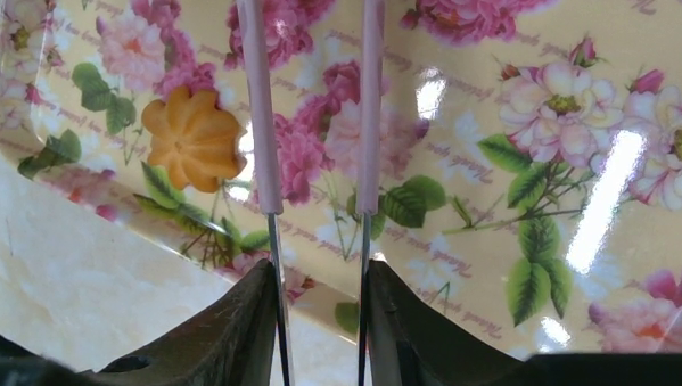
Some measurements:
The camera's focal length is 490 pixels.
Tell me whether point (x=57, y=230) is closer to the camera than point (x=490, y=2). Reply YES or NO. NO
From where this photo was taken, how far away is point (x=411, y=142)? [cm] 17.7 cm
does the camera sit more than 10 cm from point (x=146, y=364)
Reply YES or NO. NO
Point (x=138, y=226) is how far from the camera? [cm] 20.6 cm
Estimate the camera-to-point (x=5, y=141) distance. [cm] 22.0 cm
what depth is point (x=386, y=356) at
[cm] 9.7 cm
